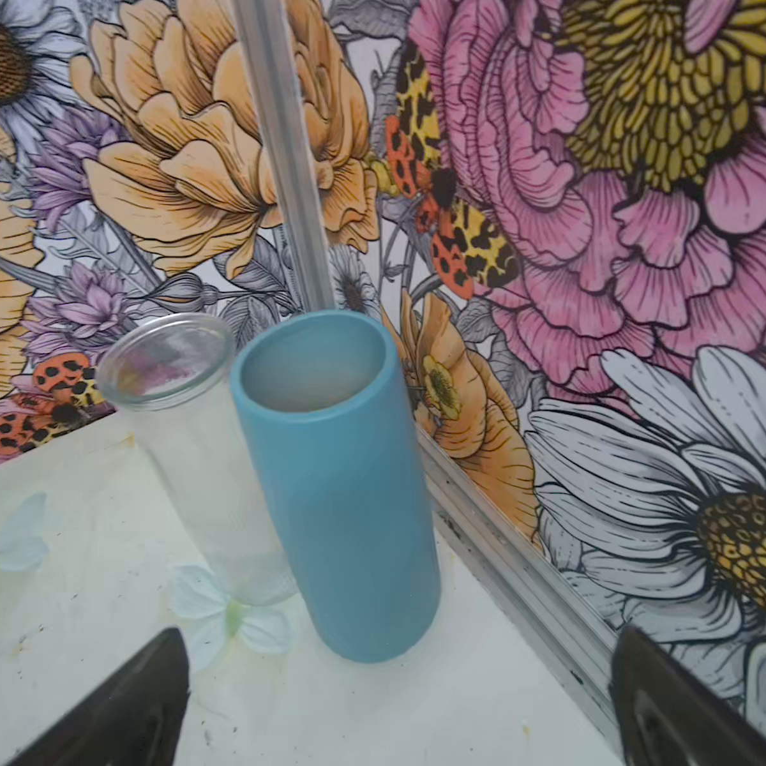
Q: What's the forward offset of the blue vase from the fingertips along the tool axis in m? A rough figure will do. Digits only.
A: 0.09
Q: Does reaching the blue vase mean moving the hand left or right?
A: left
